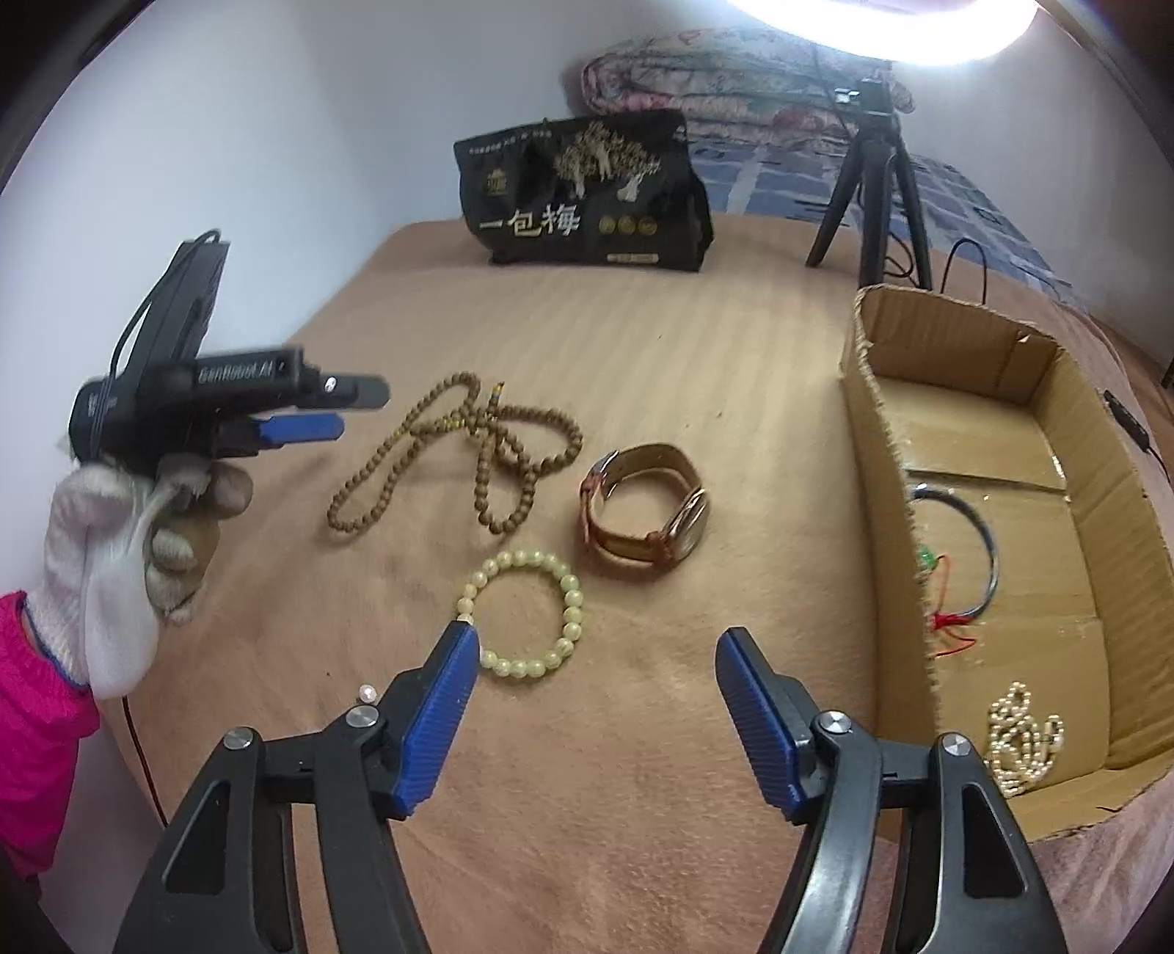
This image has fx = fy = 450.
Taking the cardboard box located at (x=960, y=395) as the fixed target, in which direction, right or left, must the watch travel within the frame?
Answer: Right
Does the watch stay within the width that fits between gripper fingers opened to 100 millimeters?
Answer: Yes
If someone slid the cardboard box located at (x=960, y=395) over to the watch, would it travel up or down in the frame?
Answer: Down
